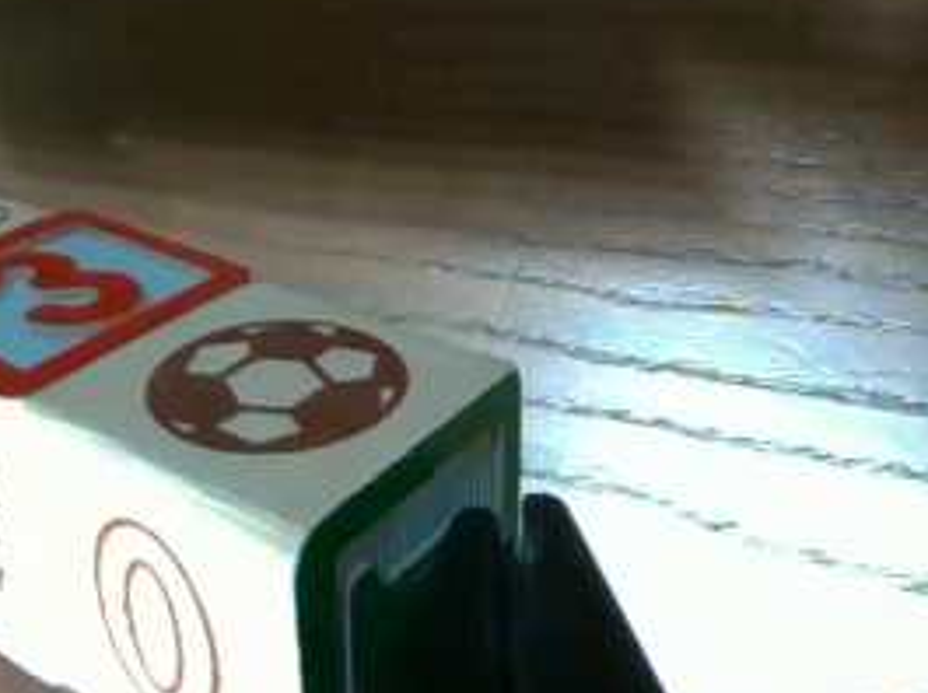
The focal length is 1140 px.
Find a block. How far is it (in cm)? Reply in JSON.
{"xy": [176, 453], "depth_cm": 9.0}
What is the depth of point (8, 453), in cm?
9.8
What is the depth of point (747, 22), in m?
0.139
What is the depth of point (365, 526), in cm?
8.7
